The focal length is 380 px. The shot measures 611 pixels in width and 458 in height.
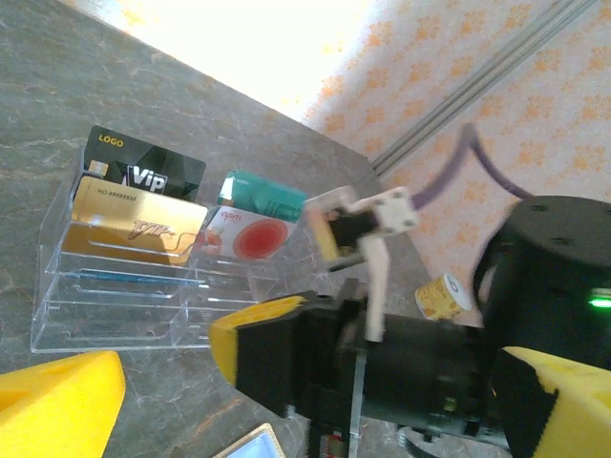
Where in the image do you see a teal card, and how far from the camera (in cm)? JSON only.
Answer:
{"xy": [272, 194], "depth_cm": 34.1}

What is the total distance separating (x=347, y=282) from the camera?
243 mm

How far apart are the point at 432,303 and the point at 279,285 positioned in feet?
1.073

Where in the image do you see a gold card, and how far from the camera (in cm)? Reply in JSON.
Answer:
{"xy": [135, 222], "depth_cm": 26.6}

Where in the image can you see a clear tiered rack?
[115,301]

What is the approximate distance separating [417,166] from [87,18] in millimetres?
710

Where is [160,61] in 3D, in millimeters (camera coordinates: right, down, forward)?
(-207, -249, 551)

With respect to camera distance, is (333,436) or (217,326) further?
(217,326)

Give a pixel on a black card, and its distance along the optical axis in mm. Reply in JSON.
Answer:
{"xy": [144, 172], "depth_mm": 271}

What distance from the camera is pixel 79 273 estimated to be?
25.1 centimetres

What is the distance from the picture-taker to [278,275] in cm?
45.3

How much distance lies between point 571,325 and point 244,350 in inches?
5.80

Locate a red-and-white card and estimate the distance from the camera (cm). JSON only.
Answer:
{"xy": [250, 234], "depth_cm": 33.9}

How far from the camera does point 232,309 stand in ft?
1.229

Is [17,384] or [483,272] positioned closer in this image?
[17,384]

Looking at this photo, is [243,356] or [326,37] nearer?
[243,356]

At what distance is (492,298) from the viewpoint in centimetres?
16.1

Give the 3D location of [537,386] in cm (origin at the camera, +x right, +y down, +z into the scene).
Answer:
(4.8, 3.2, 7.5)

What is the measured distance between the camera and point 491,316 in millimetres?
163

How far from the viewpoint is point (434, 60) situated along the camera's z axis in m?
0.752

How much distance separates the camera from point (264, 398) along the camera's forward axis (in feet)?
0.655

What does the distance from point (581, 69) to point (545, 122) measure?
0.107m
